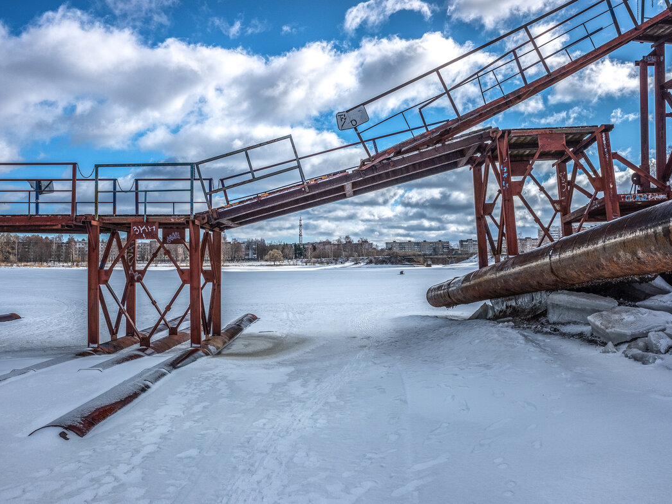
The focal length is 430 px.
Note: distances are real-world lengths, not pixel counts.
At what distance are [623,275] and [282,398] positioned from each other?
5439mm

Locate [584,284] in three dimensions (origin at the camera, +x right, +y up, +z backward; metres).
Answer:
(4.50, -0.59, -7.76)

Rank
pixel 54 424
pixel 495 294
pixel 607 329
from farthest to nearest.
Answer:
pixel 495 294
pixel 607 329
pixel 54 424

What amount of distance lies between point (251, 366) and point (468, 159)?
7732mm

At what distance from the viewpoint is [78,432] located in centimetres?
453

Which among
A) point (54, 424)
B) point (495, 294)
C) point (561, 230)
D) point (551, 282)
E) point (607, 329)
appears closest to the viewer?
point (54, 424)

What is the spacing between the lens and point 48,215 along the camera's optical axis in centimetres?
1058

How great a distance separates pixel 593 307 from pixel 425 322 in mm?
5286

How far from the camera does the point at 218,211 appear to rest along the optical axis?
10955 mm

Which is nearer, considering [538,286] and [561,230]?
[538,286]

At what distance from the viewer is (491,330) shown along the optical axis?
27.3 ft

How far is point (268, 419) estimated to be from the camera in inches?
207

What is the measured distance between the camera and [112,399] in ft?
17.8

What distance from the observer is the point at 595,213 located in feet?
37.2

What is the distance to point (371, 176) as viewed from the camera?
10824mm

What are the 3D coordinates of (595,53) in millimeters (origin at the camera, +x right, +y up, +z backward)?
(6061, 4629, -9979)

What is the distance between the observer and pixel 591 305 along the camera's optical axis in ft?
24.5

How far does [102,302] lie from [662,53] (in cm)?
1685

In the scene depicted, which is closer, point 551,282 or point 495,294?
point 551,282

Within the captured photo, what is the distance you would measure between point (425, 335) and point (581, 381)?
5.09 metres

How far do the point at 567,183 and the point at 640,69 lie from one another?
4.40 m

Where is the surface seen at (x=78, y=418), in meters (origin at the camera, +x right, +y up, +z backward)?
(-2.89, -1.87, -4.76)
